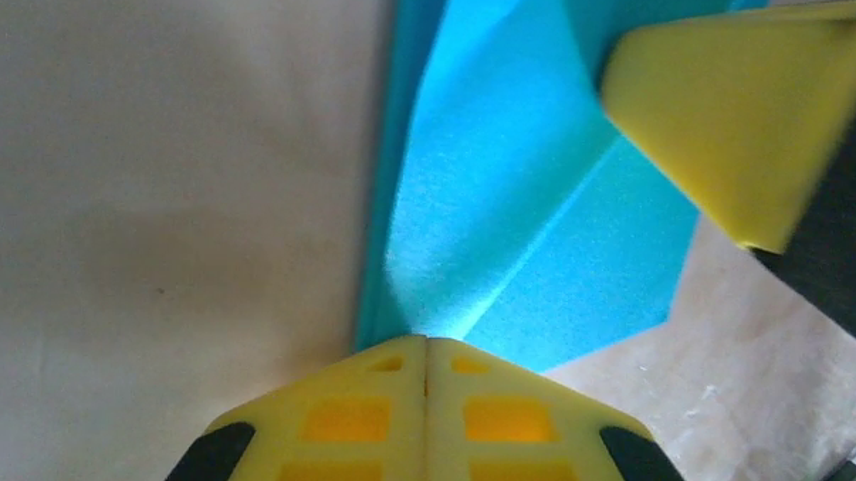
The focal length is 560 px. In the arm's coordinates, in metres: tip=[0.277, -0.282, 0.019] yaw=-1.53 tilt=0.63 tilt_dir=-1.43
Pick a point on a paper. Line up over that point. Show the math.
Paper: pixel (530, 243)
Going straight down, the gripper lands at: (409, 348)
Offset right in the image ~ 0.026 m
Offset up in the image ~ 0.013 m
Image right, in the arm's axes = (cos(yaw), sin(yaw)) = (cos(-1.53), sin(-1.53)) = (0.041, -0.999)
Image up, in the arm's axes = (-sin(yaw), cos(yaw)) = (0.999, 0.041)
Move = offset right * image right + offset up * image up = 0.026 * (0.041, -0.999) + 0.013 * (0.999, 0.041) = (0.014, -0.025) m
Target = tip + move = (0.277, -0.282) + (0.014, -0.025) = (0.291, -0.307) m
Distance to move = sqrt(0.014**2 + (-0.025)**2) = 0.029 m
Already lined up (within 0.02 m)? 0.029 >= 0.02, so no
